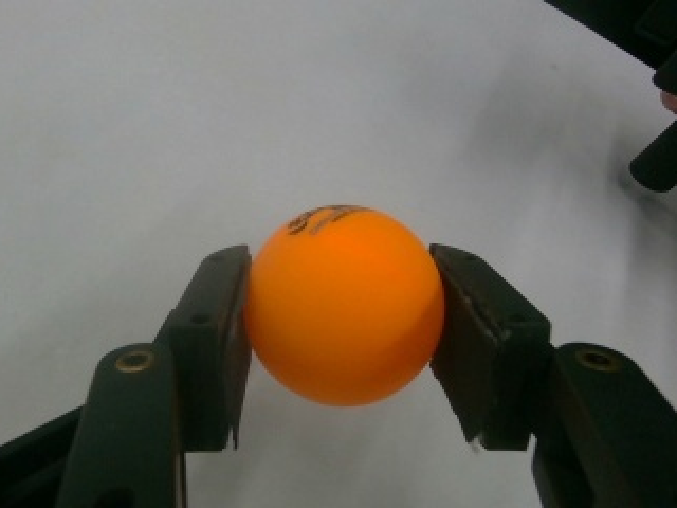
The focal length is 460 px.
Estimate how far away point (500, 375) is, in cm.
6.4
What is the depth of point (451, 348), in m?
0.078
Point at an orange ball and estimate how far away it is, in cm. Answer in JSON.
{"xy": [345, 288], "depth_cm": 7.1}
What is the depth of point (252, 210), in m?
0.179
